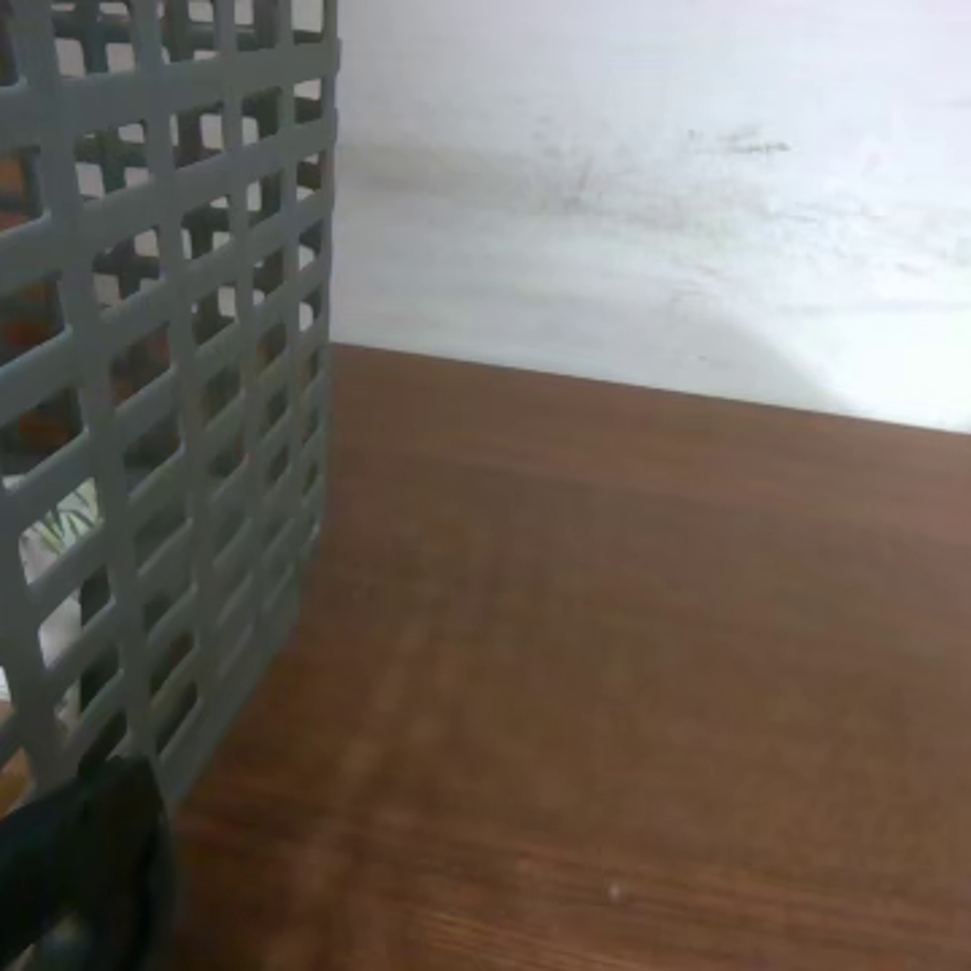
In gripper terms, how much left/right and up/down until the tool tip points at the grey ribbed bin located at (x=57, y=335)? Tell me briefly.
Adjust 11.2 cm to the left and 2.1 cm up.

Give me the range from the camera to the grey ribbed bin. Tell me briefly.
I'd say 17.9 cm.

